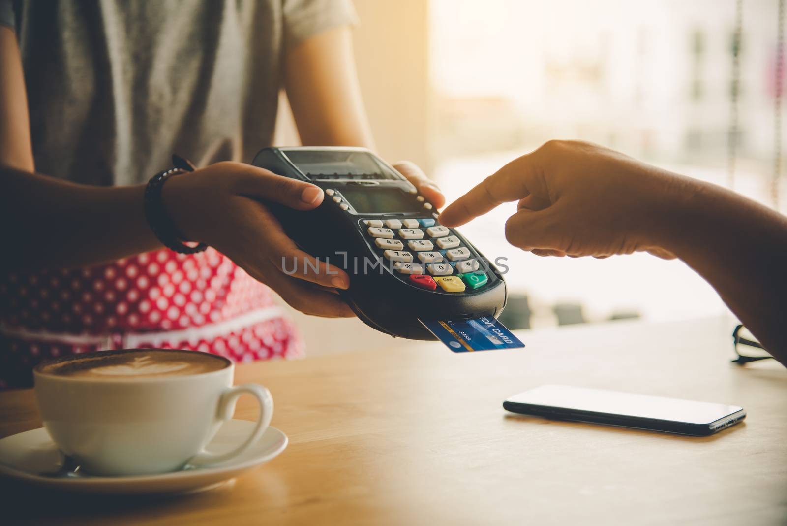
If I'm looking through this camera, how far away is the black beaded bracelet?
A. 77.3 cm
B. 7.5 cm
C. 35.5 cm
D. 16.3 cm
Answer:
A
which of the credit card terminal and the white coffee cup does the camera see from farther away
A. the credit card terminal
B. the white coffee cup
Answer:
A
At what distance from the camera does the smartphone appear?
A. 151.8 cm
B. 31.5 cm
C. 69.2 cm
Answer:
C
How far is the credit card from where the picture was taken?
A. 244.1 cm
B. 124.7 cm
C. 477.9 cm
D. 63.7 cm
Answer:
D
